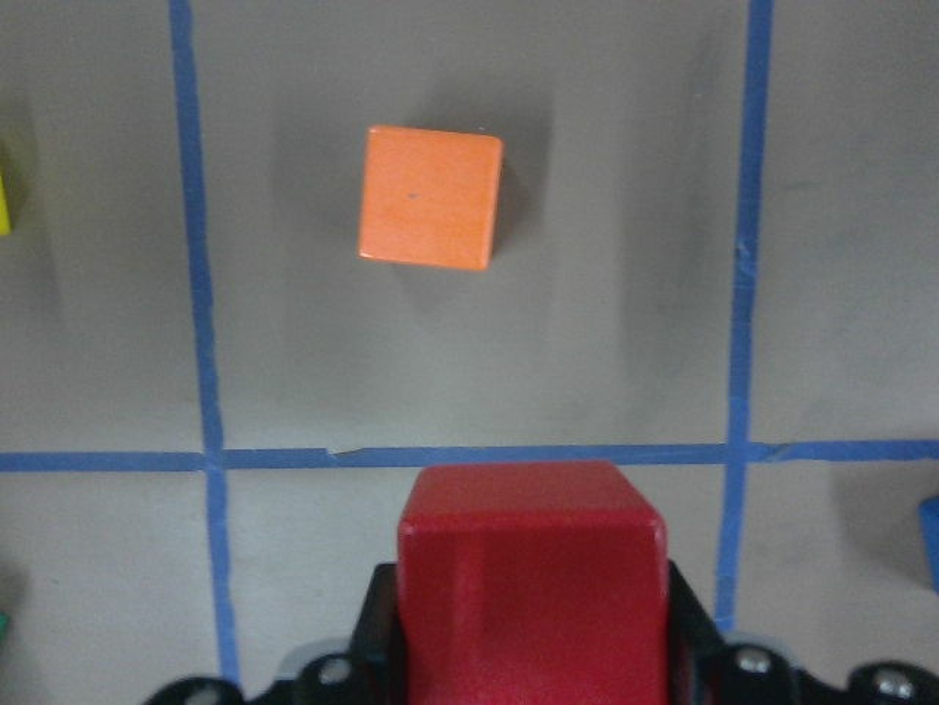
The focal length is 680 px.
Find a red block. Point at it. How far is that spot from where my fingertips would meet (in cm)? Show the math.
Where the fingertips would meet: at (522, 598), depth ≈ 16.0 cm
Red block: at (533, 564), depth ≈ 12.3 cm
Forward = object depth − fingertip depth = 12.3 − 16.0 = -3.7 cm
Right of the fingertips ≈ -0.1 cm
Down from the fingertips ≈ -2.0 cm
Total distance = √(forward² + right² + down²) = √((-3.7)² + (-0.1)² + (-2.0)²) = 4.2 cm
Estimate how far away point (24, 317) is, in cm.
31.6
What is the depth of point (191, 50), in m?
0.29
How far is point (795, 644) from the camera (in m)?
0.33
